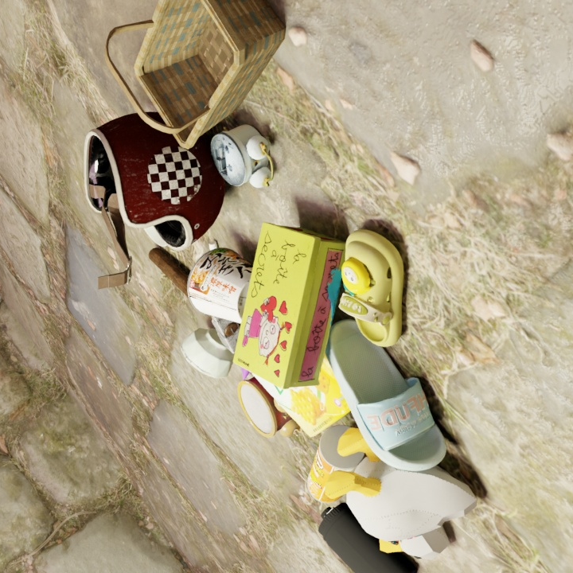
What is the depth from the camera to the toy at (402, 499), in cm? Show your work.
Edge pixels: (321, 434), (475, 506)
True span parallel to the image plane ≈ 26.1 cm
Span in pixels = √((475 − 321)² + (506 − 434)²) = 170 px
Focal length ≈ 730 px
Distance from the camera = focal length × true span / span in pixels = 730 × 26.1 / 170 = 112.1 cm
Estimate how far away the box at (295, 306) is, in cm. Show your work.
Edge pixels: (307, 231), (273, 384)
True span parallel to the image plane ≈ 22.7 cm
Span in pixels = √((307 − 273)² + (384 − 231)²) = 157 px
Distance from the camera = focal length × true span / span in pixels = 730 × 22.7 / 157 = 105.5 cm
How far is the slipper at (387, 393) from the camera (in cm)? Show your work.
Edge pixels: (349, 319), (419, 471)
True span parallel to the image plane ≈ 24.1 cm
Span in pixels = √((419 − 349)² + (471 − 319)²) = 167 px
Distance from the camera = focal length × true span / span in pixels = 730 × 24.1 / 167 = 105.3 cm
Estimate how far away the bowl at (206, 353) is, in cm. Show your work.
Edge pixels: (191, 332), (225, 377)
True span parallel to the image plane ≈ 11.3 cm
Span in pixels = √((225 − 191)² + (377 − 332)²) = 56 px
Distance from the camera = focal length × true span / span in pixels = 730 × 11.3 / 56 = 147.3 cm
